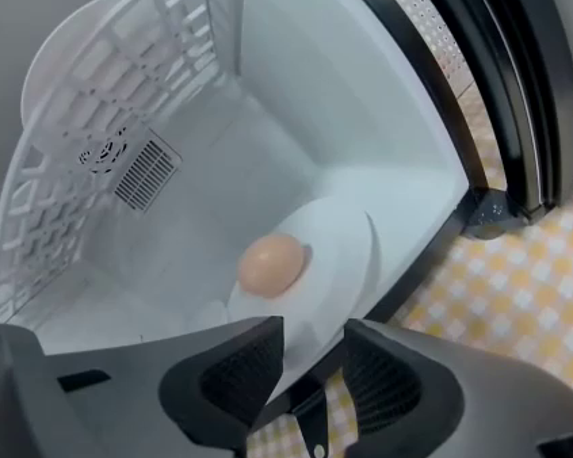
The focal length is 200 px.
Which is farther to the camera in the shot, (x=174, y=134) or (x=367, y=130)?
(x=174, y=134)

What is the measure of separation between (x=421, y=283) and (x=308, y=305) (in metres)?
0.091

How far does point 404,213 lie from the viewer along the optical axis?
4.75 inches

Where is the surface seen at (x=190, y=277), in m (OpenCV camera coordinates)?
(-0.140, 0.069, 0.285)

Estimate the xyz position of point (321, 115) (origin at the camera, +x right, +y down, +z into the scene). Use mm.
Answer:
(28, -97, 159)

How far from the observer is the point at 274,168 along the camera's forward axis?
10.38 inches

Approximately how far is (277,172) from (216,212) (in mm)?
96

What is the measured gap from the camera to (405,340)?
69mm

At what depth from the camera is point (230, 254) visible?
0.937 ft

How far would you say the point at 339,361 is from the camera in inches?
4.74

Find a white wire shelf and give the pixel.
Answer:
[107, 137]

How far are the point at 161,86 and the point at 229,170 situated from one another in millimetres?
138

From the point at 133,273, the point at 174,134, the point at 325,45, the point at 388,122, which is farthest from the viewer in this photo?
the point at 133,273

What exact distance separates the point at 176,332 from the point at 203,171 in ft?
0.803

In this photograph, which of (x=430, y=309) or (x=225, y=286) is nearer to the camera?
(x=430, y=309)

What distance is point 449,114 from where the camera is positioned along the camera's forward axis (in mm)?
80

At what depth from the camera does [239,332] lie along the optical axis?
0.260 feet

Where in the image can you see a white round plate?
(344, 236)

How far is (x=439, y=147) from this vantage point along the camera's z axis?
9.1 cm

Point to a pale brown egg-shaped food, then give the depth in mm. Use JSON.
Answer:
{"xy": [272, 264], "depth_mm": 143}
